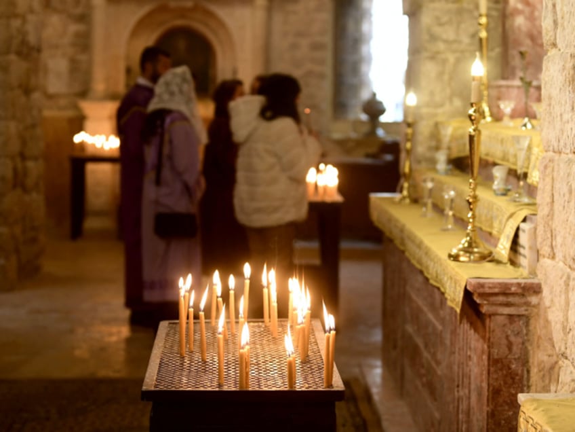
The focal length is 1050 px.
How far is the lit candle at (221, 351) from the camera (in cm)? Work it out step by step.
Edges: (222, 306), (221, 387)
True size ≈ 23.2 cm
Apparent size = √((222 - 221)² + (387 - 306)²) = 81 px
Depth = focal length × true size / apparent size = 1050 × 23.2 / 81 = 300.7 cm
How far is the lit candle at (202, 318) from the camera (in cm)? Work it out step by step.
Edges: (205, 287), (203, 362)
True size ≈ 23.2 cm
Apparent size = √((205 - 203)² + (362 - 287)²) = 75 px
Depth = focal length × true size / apparent size = 1050 × 23.2 / 75 = 324.8 cm
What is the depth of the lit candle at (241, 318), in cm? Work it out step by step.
Edges: (241, 295), (239, 346)
True size ≈ 15.7 cm
Apparent size = √((241 - 239)² + (346 - 295)²) = 51 px
Depth = focal length × true size / apparent size = 1050 × 15.7 / 51 = 323.2 cm
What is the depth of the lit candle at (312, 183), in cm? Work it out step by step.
Edges: (311, 167), (310, 199)
True size ≈ 22.8 cm
Apparent size = √((311 - 310)² + (199 - 167)²) = 32 px
Depth = focal length × true size / apparent size = 1050 × 22.8 / 32 = 748.1 cm
